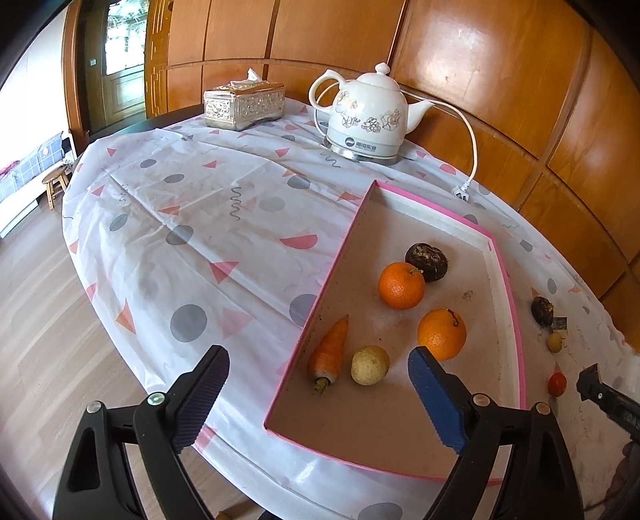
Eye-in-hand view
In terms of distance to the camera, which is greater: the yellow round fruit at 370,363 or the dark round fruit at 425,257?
It would be the dark round fruit.
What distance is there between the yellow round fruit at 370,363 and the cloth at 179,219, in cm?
Just about 24.0 cm.
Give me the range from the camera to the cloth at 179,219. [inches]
It's roughly 9.3 in from the lens.
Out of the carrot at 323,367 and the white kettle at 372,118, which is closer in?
It looks like the carrot is nearer.
